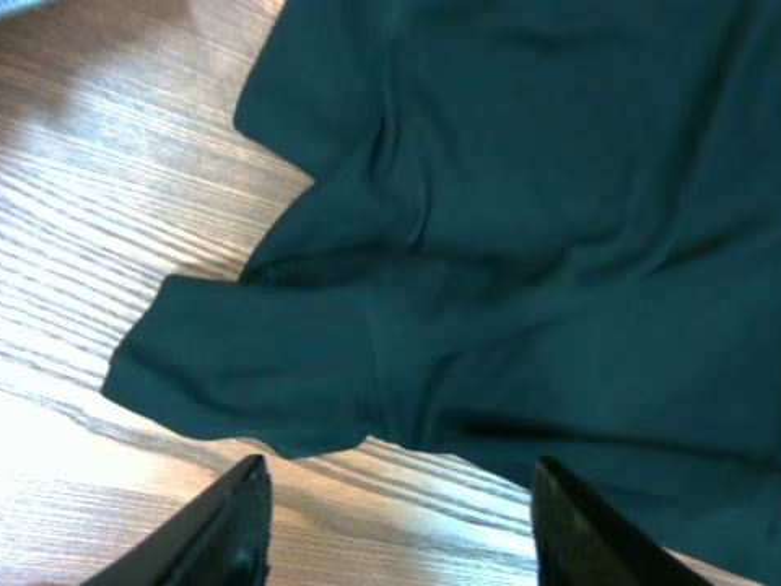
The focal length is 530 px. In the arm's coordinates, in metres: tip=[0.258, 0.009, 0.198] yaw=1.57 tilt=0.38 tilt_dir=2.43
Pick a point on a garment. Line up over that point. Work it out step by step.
Garment: at (584, 274)
Going straight down, the gripper lands at: (310, 291)
Error right in the picture ≈ 0.178 m
Error up in the picture ≈ 0.004 m
Picture right, in the arm's axes = (cos(yaw), sin(yaw)) = (cos(1.57), sin(1.57)) = (0.001, 1.000)
Picture up, in the arm's axes = (-sin(yaw), cos(yaw)) = (-1.000, 0.001)
Move = error right × picture right + error up × picture up = 0.178 × (0.001, 1.000) + 0.004 × (-1.000, 0.001) = (-0.004, 0.178) m
Goal = tip + move = (0.258, 0.009) + (-0.004, 0.178) = (0.254, 0.187) m
Distance to move = √((-0.004)² + 0.178²) = 0.178 m
Lined up to begin with (within 0.02 m)? 0.178 ≥ 0.02, so no
